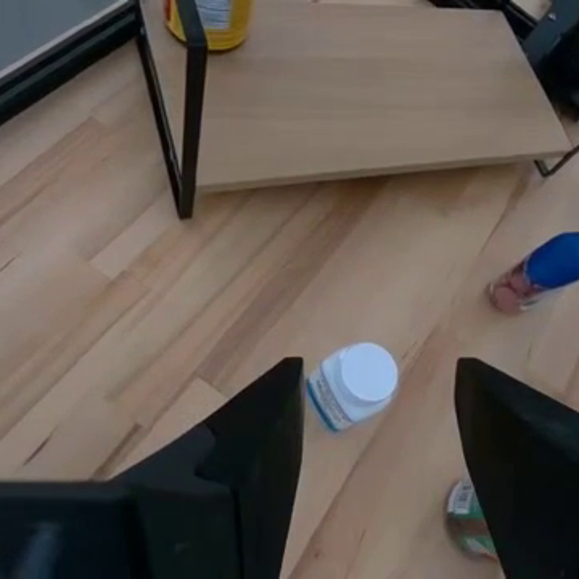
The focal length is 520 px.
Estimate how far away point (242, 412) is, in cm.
7.8
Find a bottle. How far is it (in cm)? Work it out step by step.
Pixel: (353, 383)
Endpoints: (337, 351), (369, 415)
Size in pixels = sqrt((369 - 337)**2 + (415 - 351)**2) = 72 px
Physical size ~ 4.7 cm
Depth = focal length * physical size / size in pixels = 520 * 4.7 / 72 = 33.9 cm
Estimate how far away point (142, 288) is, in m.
0.40
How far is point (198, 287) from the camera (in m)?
0.41
